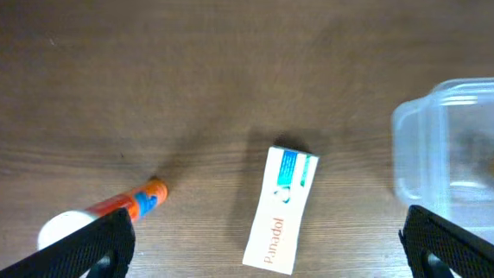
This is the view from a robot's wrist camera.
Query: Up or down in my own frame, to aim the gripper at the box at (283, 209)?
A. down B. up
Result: A
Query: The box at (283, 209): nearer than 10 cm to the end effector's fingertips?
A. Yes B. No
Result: B
